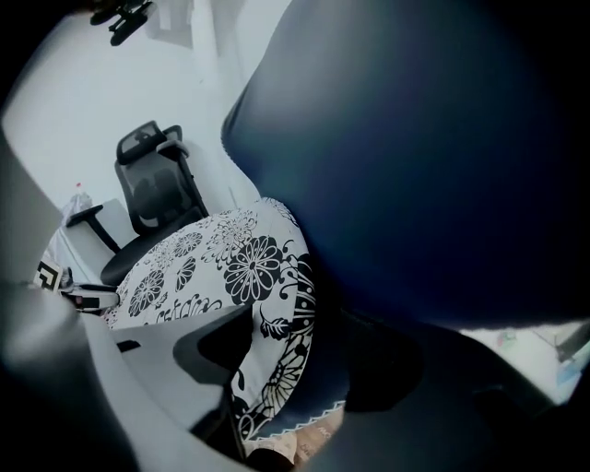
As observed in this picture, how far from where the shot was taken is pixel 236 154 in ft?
0.843

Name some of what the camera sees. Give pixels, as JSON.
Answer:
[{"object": "cushion", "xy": [211, 258]}]

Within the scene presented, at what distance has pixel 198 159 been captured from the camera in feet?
2.505

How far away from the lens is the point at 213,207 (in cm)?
94.4

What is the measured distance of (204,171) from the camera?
2.668 ft

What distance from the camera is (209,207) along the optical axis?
931 mm
